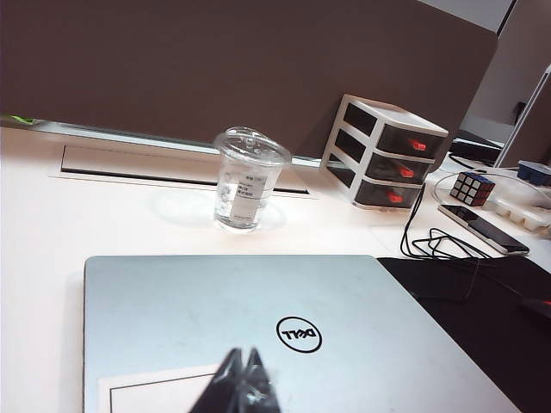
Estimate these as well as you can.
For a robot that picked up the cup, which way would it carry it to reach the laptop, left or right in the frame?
Right
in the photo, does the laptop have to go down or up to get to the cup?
Up
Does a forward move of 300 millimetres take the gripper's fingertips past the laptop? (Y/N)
Y
